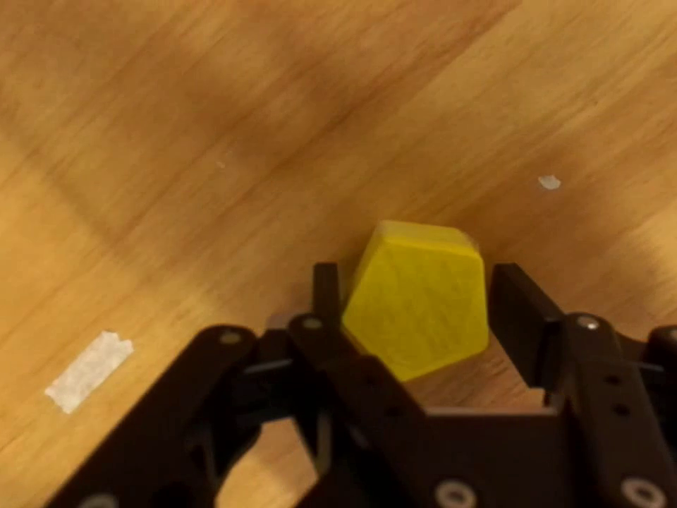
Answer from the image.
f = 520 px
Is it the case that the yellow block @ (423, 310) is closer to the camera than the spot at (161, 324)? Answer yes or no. Yes
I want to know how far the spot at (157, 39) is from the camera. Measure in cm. Around 17.5 cm
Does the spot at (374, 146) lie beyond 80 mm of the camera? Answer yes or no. Yes
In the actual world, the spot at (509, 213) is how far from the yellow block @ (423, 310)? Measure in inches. Around 2.0 in
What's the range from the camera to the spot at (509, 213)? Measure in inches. Around 6.9 in
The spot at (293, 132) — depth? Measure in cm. Around 17.7 cm
